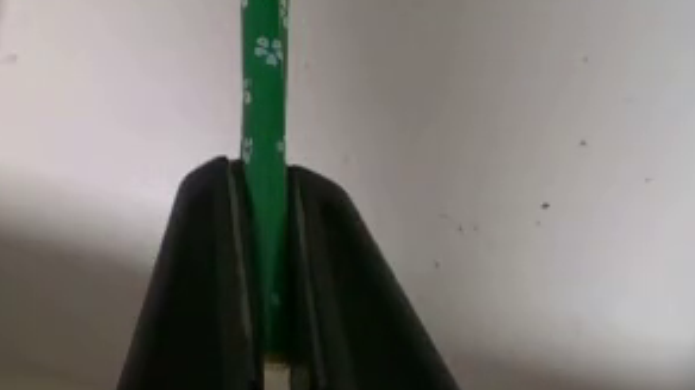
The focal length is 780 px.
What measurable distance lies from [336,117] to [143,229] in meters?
0.084

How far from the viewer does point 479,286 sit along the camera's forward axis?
310 millimetres

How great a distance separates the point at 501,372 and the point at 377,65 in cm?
13.3

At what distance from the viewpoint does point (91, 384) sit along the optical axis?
0.308 m

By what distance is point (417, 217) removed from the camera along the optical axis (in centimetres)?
29.9

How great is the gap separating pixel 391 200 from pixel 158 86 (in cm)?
9.5

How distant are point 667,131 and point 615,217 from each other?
35mm

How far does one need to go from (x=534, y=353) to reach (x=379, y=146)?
10.5cm

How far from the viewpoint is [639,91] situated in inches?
11.46

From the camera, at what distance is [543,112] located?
29.1 centimetres

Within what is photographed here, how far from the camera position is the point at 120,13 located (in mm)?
263

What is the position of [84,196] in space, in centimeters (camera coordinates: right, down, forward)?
(-10.0, 0.0, 28.5)

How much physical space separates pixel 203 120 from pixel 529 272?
135 mm

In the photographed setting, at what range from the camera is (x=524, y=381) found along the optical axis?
325mm

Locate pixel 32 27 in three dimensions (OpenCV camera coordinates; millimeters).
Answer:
(-111, -59, 261)

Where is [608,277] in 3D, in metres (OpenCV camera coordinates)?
(0.095, 0.031, 0.313)

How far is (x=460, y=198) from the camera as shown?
0.298 meters

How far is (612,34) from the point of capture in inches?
11.16
